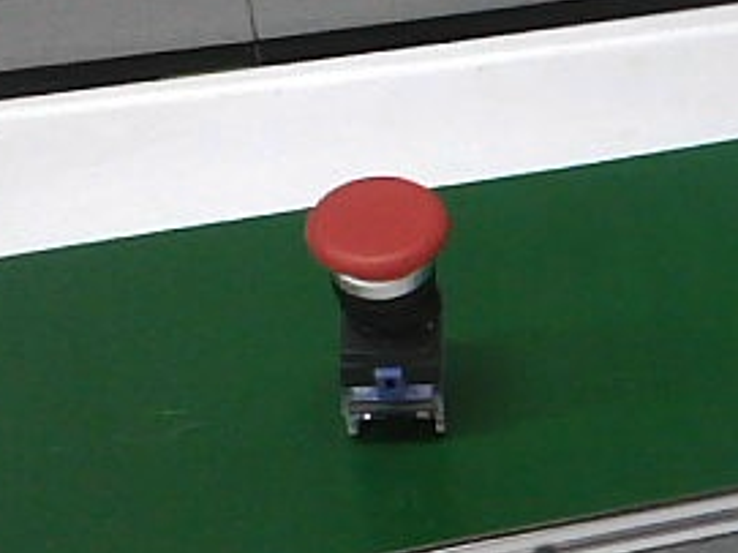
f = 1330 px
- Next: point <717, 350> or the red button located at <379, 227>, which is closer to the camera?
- That would be the red button located at <379, 227>.
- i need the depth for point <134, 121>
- That's 62.9cm.
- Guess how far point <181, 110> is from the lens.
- 63.2cm.
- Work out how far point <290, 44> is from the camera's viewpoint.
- Maybe 65.4cm.
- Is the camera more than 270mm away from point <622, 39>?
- yep
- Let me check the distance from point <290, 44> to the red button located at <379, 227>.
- About 32.8cm.
